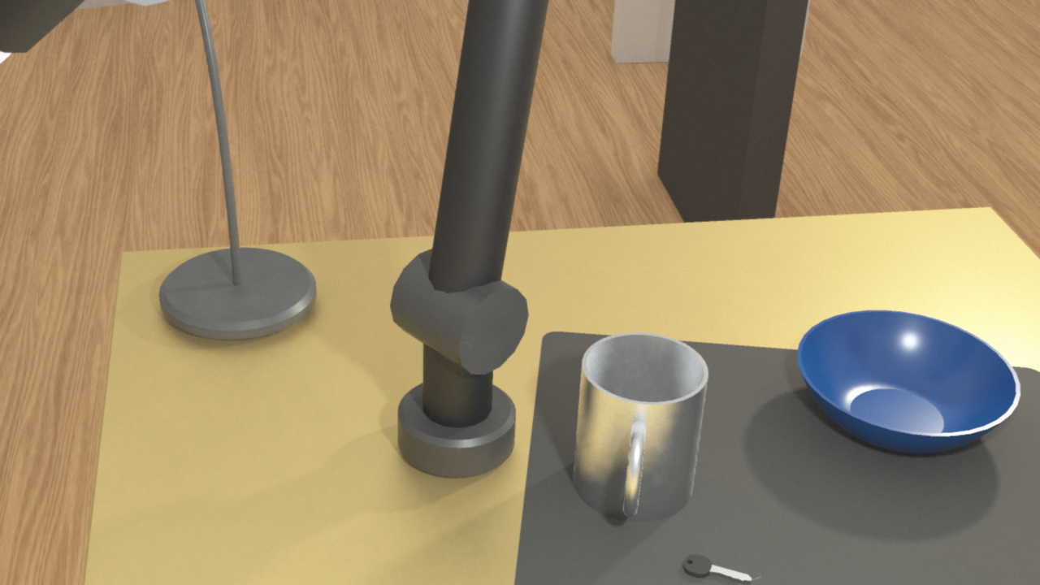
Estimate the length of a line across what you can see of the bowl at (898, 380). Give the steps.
Real span ≈ 16.5 cm
Edges: (798, 362), (1017, 402)
Span in the image = √((1017 - 798)² + (402 - 362)²) = 223 px
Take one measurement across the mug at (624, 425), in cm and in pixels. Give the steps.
Real span ≈ 8.5 cm
Edges: (578, 422), (699, 432)
Span in the image = √((699 - 578)² + (432 - 422)²) = 121 px
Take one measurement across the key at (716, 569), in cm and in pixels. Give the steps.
Real span ≈ 4.4 cm
Edges: (684, 563), (749, 576)
Span in the image = √((749 - 684)² + (576 - 563)²) = 66 px
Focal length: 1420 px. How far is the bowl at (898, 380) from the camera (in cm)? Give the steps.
Depth = focal length × real span / span in the image = 1420 × 16.5 / 223 = 105.1 cm
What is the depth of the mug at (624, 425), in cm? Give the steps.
Depth = focal length × real span / span in the image = 1420 × 8.5 / 121 = 99.8 cm
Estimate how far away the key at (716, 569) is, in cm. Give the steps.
Depth = focal length × real span / span in the image = 1420 × 4.4 / 66 = 94.7 cm
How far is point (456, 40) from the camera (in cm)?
363.3
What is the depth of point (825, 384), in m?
1.136
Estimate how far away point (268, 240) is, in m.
2.731
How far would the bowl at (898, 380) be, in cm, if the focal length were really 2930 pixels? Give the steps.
Depth = focal length × real span / span in the image = 2930 × 16.5 / 223 = 216.8 cm
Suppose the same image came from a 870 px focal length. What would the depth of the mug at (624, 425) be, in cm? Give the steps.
Depth = focal length × real span / span in the image = 870 × 8.5 / 121 = 61.1 cm
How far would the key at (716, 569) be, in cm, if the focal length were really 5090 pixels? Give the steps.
Depth = focal length × real span / span in the image = 5090 × 4.4 / 66 = 339.3 cm
